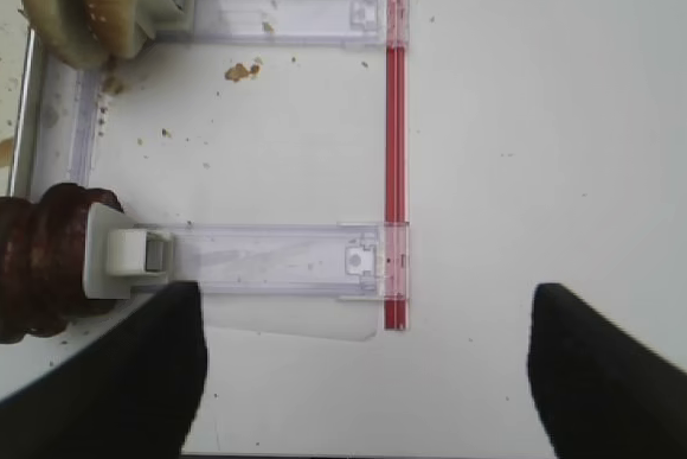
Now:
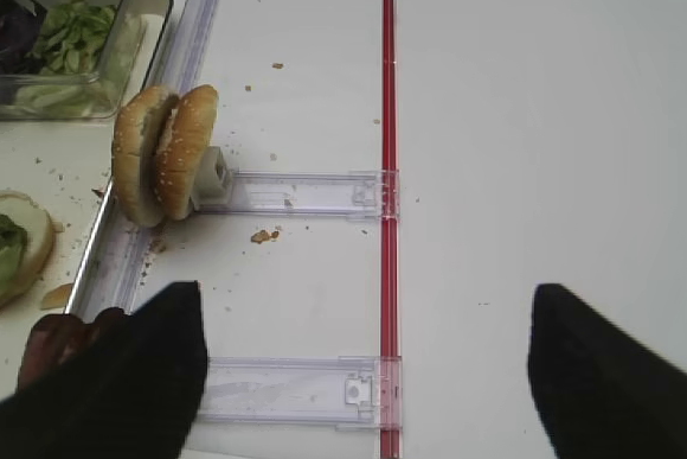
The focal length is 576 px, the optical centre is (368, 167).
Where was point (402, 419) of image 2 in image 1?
[409, 288]
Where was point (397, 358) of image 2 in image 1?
[404, 224]
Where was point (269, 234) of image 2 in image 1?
[247, 69]
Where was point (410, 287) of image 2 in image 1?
[421, 136]
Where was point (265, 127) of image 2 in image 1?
out of view
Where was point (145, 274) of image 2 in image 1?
[102, 122]
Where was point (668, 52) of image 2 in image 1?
out of view
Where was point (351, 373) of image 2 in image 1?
[351, 240]
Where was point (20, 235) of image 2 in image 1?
out of view
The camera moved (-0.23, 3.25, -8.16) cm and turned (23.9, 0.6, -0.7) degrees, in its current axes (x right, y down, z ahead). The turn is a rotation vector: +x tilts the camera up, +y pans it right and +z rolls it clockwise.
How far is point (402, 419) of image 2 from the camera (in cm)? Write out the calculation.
Match in image 1: (409, 288)
Lens distortion: small
Without the rotation = (409, 288) rotated by (-23.9, -0.6, 0.7) degrees = (407, 582)
Disparity in y = 582 − 419 = 163 px
Pixels from centre = 582 − 167 = 415 px
Depth = (focal length × move down − pixels from centre × move ahead) ÷ disparity = (576 × 3.25 − 415 × (-8.16)) ÷ 163 = (1872 − (-3386.4)) ÷ 163 = 5258.4 ÷ 163 = 32.3 cm
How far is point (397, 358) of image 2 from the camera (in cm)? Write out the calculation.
Match in image 1: (404, 224)
Lens distortion: small
Without the rotation = (404, 224) rotated by (-23.9, -0.6, 0.7) degrees = (400, 494)
Disparity in y = 494 − 358 = 136 px
Pixels from centre = 494 − 167 = 327 px
Depth = (focal length × move down − pixels from centre × move ahead) ÷ disparity = (576 × 3.25 − 327 × (-8.16)) ÷ 136 = (1872 − (-2668.32)) ÷ 136 = 4540.32 ÷ 136 = 33.4 cm
